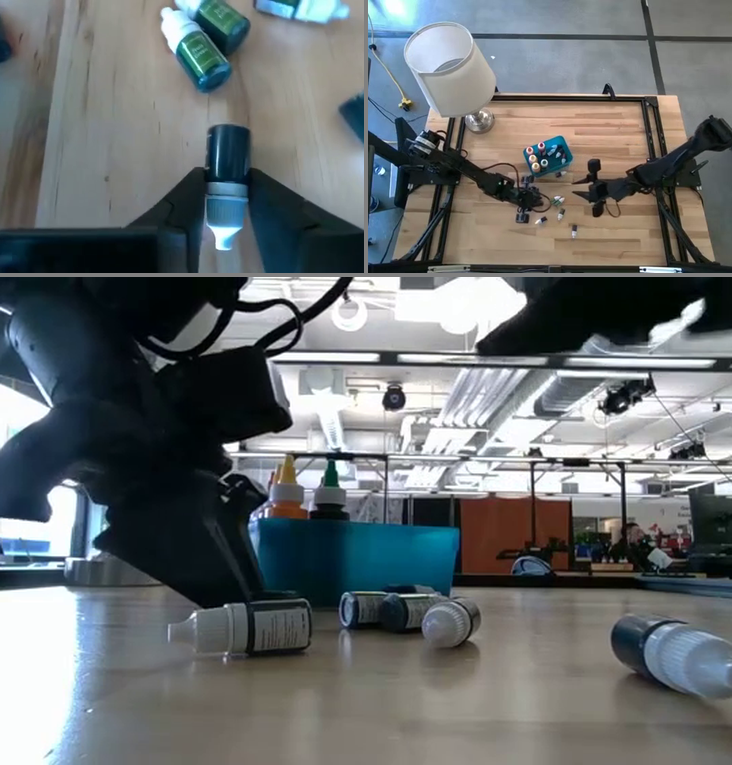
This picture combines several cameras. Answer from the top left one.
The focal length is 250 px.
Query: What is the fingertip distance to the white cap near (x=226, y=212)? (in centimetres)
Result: Around 1.9cm to the white cap near (x=226, y=212).
